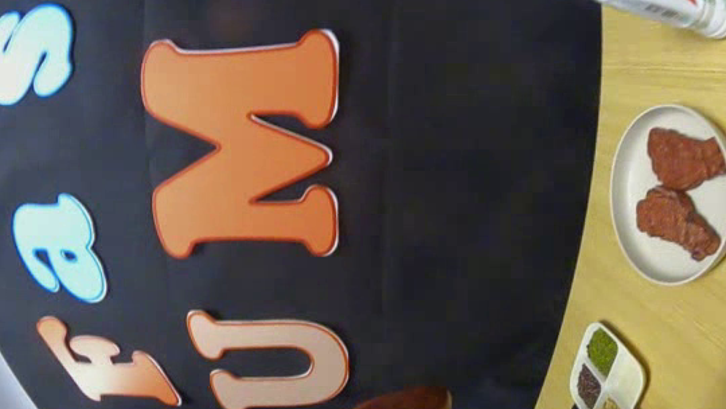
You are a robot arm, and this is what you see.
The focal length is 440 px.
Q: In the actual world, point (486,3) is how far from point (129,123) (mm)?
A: 582 millimeters.
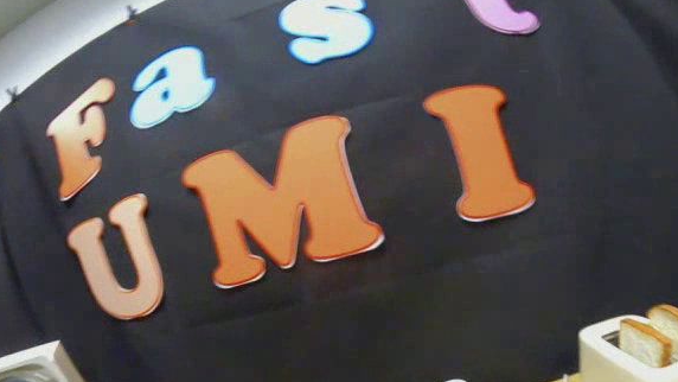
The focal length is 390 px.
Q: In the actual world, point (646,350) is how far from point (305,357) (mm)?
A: 638 millimeters.
